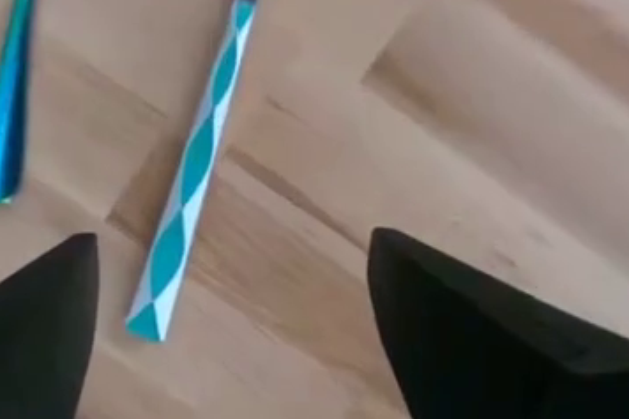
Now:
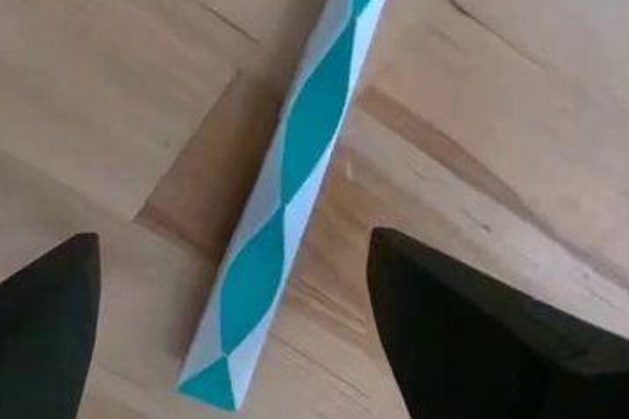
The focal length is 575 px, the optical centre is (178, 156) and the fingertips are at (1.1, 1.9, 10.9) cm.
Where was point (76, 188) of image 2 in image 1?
[72, 198]
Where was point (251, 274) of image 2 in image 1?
[166, 252]
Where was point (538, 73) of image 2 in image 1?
[322, 140]
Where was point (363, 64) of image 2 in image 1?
[226, 133]
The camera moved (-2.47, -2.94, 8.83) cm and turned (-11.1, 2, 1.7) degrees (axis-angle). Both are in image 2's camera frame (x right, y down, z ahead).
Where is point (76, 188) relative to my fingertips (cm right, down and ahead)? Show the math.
In image 1: (72, 198)
Lens distortion: small
Corrected for the turn = (72, 198) rotated by (11.1, -2, -1.7) degrees = (50, 90)
Parallax in y = 90 − 188 = -98 px
Pixels from centre = 90 − 156 = -66 px
Depth = (focal length × move down − pixels from centre × move ahead) ÷ parallax = (575 × (-2.94) − (-66) × 8.83) ÷ (-98) = (-1690.5 − (-582.78)) ÷ (-98) = -1107.72 ÷ (-98) = 11.3 cm
Right of the camera = (x − centre x) × depth ÷ focal length = (76 − 178) × 11.3 ÷ 575 = -2.0 cm
Down from the camera = (y − centre y) × depth ÷ focal length = (188 − 156) × 11.3 ÷ 575 = 0.6 cm
Offset = (right, down, depth) − fingertips = (-2.0, 0.6, 11.3) − (1.1, 1.9, 10.9) = (-3.1, -1.3, 0.4) cm
Would the fingertips close on that exact spot? maybe
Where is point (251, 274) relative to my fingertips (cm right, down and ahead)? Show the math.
In image 1: (166, 252)
Lens distortion: small
Corrected for the turn = (166, 252) rotated by (11.1, -2, -1.7) degrees = (147, 140)
Parallax in y = 140 − 274 = -134 px
Pixels from centre = 140 − 156 = -16 px
Depth = (focal length × move down − pixels from centre × move ahead) ÷ parallax = (575 × (-2.94) − (-16) × 8.83) ÷ (-134) = (-1690.5 − (-141.28)) ÷ (-134) = -1549.22 ÷ (-134) = 11.6 cm
Right of the camera = (x − centre x) × depth ÷ focal length = (251 − 178) × 11.6 ÷ 575 = 1.5 cm
Down from the camera = (y − centre y) × depth ÷ focal length = (274 − 156) × 11.6 ÷ 575 = 2.4 cm
Offset = (right, down, depth) − fingertips = (1.5, 2.4, 11.6) − (1.1, 1.9, 10.9) = (0.4, 0.5, 0.7) cm
Would the fingertips close on that exact spot? yes
